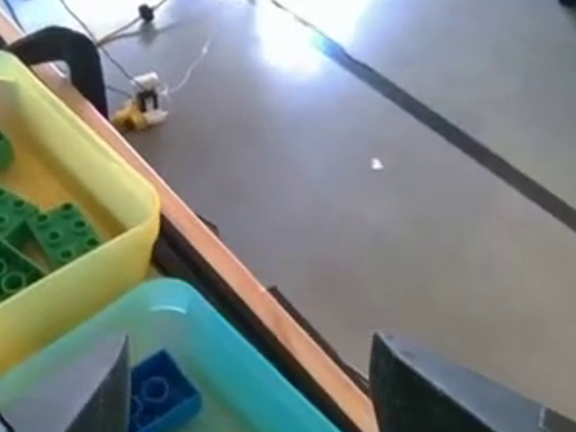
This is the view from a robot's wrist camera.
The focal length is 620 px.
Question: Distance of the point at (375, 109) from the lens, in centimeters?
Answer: 197.6 cm

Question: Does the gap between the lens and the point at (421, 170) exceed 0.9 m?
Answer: yes

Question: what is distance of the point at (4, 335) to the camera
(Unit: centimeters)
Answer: 27.4 cm

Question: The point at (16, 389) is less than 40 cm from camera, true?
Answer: yes

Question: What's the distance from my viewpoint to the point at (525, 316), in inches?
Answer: 58.8 in

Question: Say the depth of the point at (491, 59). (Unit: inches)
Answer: 88.8 in

